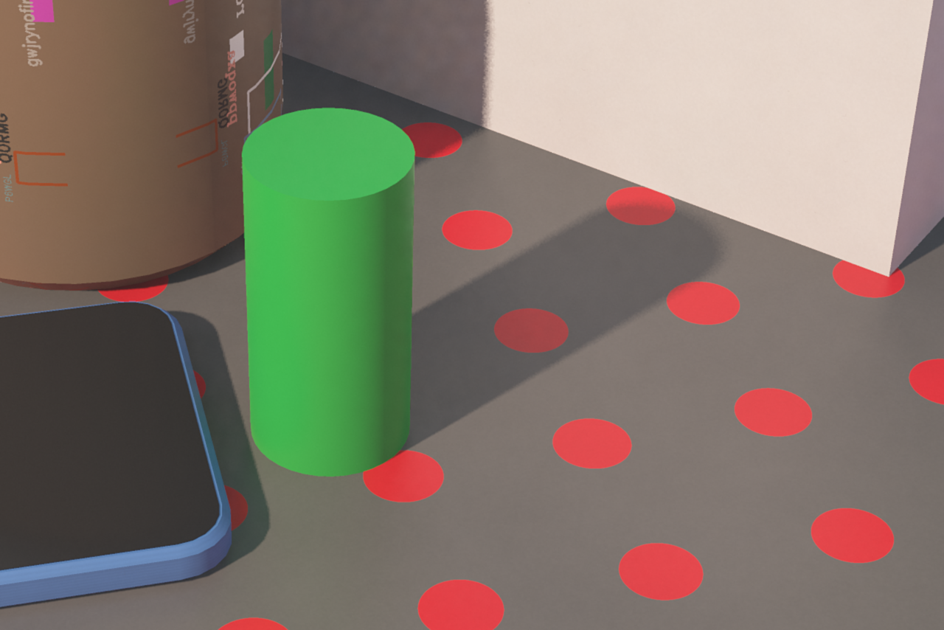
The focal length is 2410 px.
Is the cylinder at (329, 288) less than 0.2 m from the camera? Yes or no? Answer: No.
Can you tell how far the point at (933, 67) is from the camera? Roughly is fine. Answer: 0.49 m.
How far is the cylinder at (329, 288) located from the point at (685, 140)? Roughly is fine. Answer: 0.12 m.
Which one's further back, the point at (685, 140) or the point at (738, 533)? Answer: The point at (685, 140).
